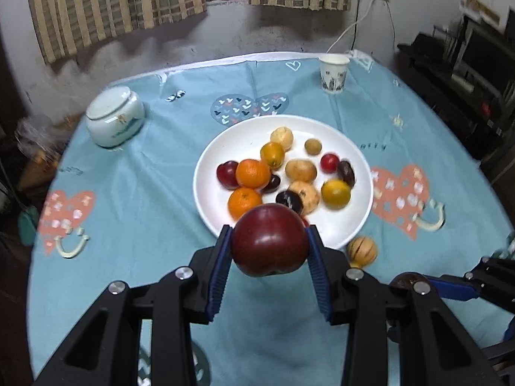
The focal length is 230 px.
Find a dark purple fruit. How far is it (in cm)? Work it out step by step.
Position in the image: (288, 198)
Opposite edges: (278, 193), (303, 206)
Size in pixels = √((303 − 278)² + (206 − 193)²) = 28 px
True size ≈ 3.3 cm
Distance = focal length × true size / size in pixels = 230 × 3.3 / 28 = 27.1 cm
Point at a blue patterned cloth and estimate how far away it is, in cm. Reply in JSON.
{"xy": [275, 357], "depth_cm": 19.4}
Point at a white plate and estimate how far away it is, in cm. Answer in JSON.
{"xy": [240, 142], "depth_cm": 37.9}
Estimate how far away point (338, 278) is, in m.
0.077
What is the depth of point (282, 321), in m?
0.223
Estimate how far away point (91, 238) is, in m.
0.268
